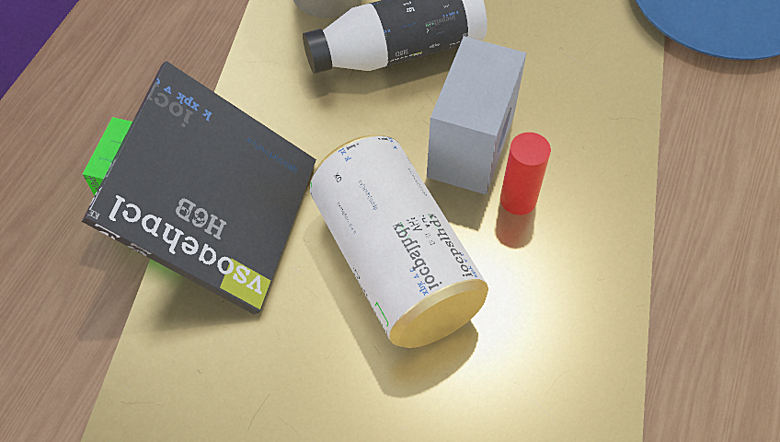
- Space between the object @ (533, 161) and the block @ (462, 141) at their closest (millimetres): 9
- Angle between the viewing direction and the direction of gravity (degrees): 30
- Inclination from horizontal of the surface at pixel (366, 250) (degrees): 48
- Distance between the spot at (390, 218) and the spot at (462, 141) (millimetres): 80
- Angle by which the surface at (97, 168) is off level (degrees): 0
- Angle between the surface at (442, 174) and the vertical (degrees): 0
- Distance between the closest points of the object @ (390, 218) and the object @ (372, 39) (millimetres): 84
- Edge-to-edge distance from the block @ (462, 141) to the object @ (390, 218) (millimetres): 17
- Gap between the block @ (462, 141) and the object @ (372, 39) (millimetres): 35
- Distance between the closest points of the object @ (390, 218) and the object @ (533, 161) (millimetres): 52
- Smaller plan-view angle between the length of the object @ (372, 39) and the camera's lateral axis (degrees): 20
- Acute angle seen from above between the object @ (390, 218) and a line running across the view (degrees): 63
